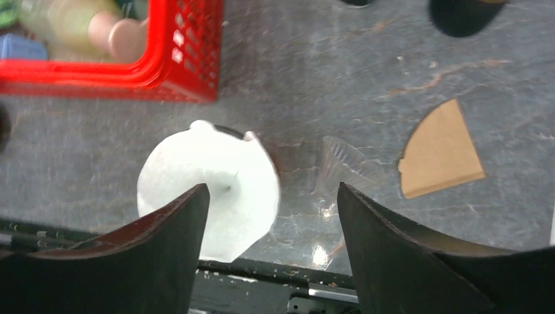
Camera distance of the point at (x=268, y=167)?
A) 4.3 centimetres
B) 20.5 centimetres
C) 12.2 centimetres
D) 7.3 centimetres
B
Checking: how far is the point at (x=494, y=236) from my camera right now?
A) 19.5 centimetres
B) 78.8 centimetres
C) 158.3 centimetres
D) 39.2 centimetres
D
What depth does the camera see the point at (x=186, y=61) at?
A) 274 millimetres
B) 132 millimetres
A
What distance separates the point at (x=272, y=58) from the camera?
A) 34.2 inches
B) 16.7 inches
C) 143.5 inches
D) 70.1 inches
B
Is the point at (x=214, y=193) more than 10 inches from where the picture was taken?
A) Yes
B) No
B
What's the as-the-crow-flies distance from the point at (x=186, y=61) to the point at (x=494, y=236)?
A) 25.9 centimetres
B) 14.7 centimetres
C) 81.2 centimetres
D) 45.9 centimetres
D
